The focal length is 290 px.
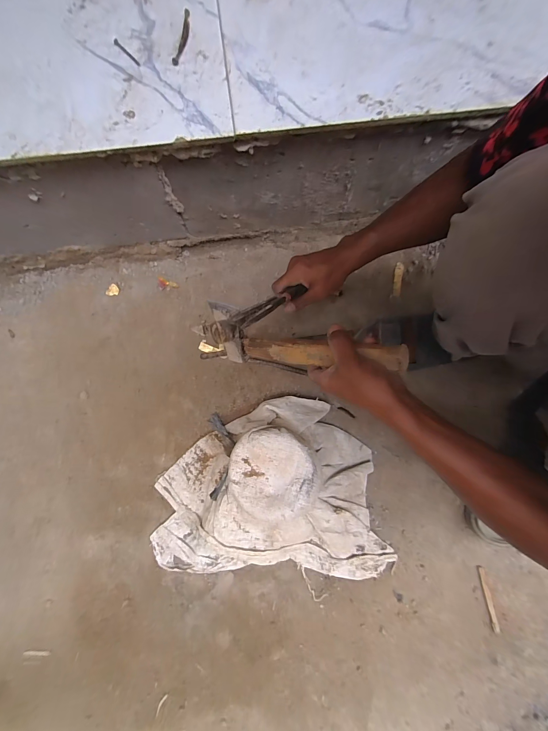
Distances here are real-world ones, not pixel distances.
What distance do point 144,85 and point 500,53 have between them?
1.598 ft

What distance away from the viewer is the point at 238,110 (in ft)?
1.25

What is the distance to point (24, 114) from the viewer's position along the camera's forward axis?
375 mm

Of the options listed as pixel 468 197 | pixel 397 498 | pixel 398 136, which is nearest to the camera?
pixel 468 197

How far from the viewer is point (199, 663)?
0.48m

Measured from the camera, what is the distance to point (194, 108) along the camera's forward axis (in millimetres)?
380

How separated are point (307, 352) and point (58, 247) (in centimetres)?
52.5

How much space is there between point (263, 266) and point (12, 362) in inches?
21.04

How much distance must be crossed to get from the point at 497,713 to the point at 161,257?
1.00m

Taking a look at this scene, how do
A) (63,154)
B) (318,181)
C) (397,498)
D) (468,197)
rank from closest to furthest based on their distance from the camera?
(468,197) < (63,154) < (318,181) < (397,498)

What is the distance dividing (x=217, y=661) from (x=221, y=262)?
714mm

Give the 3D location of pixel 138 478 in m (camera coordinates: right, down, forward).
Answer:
(-0.249, 0.207, 0.538)

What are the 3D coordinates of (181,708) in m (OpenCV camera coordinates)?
(-0.148, 0.549, 0.470)

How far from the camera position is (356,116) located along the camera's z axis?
0.38 meters

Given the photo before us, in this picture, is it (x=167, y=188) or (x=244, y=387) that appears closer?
(x=167, y=188)

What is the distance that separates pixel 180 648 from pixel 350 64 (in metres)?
0.91

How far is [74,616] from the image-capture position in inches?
19.46

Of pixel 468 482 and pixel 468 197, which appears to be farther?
pixel 468 482

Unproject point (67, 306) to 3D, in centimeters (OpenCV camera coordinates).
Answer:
(-41.7, -11.9, 59.3)

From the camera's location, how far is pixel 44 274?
596 mm

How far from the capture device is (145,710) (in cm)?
47.0

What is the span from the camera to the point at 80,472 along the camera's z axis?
543 mm
